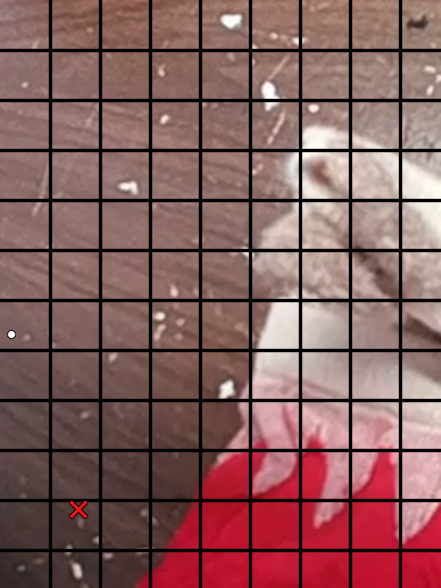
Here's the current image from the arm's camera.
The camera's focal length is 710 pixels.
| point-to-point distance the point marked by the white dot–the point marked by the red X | 53 millimeters. |
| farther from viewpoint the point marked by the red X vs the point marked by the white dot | The point marked by the white dot. |
